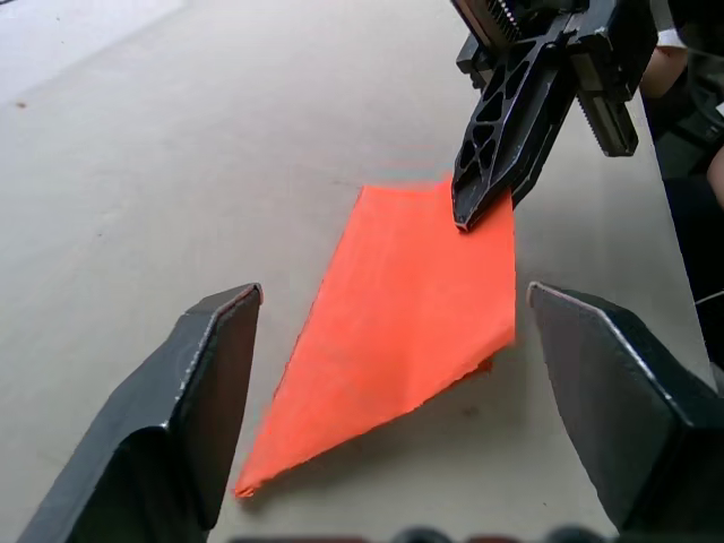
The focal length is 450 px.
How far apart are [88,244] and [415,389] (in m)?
0.132

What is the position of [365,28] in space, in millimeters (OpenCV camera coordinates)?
(2, -184, 336)

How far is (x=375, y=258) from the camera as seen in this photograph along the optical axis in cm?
18.8

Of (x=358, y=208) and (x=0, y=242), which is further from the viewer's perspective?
(x=358, y=208)

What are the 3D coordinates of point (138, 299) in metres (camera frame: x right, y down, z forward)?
(-0.080, 0.010, 0.158)

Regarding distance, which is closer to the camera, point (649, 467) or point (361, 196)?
point (649, 467)

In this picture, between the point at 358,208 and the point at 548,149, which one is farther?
the point at 358,208

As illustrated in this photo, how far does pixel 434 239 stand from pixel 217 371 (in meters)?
0.129

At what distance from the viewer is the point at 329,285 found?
17.9 cm

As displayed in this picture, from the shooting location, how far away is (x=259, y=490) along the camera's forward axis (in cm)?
13.0

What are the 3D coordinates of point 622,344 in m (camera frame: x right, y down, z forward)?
(0.041, 0.012, 0.069)

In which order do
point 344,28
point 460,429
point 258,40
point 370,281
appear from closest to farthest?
point 460,429, point 370,281, point 258,40, point 344,28

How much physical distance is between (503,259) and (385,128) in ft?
0.440

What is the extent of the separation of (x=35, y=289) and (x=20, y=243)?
22 millimetres

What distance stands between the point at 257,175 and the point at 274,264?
53 mm

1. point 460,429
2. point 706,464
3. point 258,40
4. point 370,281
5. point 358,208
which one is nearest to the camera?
point 706,464

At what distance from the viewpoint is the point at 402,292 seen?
0.175 meters

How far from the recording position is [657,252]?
0.248m

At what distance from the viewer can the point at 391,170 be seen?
235 mm

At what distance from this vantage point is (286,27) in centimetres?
30.8

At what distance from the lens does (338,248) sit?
192 millimetres

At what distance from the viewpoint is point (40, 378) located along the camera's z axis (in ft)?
0.441

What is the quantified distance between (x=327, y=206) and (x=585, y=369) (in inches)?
5.82
